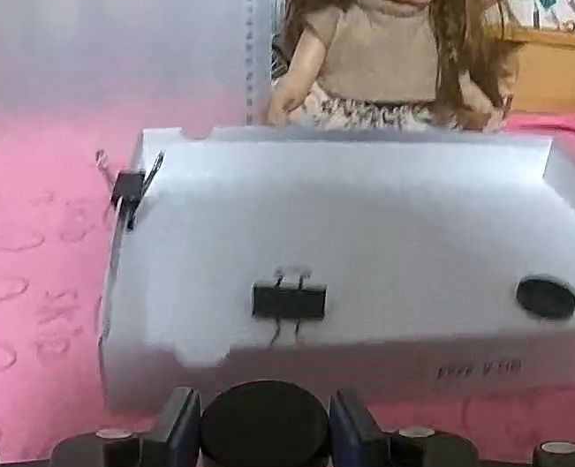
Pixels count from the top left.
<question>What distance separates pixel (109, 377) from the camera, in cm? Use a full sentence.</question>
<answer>The depth of pixel (109, 377) is 23.7 cm.</answer>
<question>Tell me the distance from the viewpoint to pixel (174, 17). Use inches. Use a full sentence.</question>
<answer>From where the picture was taken, pixel (174, 17) is about 18.5 in away.</answer>
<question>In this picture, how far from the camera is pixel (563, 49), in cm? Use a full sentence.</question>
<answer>Along the camera's viewing axis, pixel (563, 49) is 58.7 cm out.</answer>
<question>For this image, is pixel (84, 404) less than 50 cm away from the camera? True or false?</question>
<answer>True</answer>
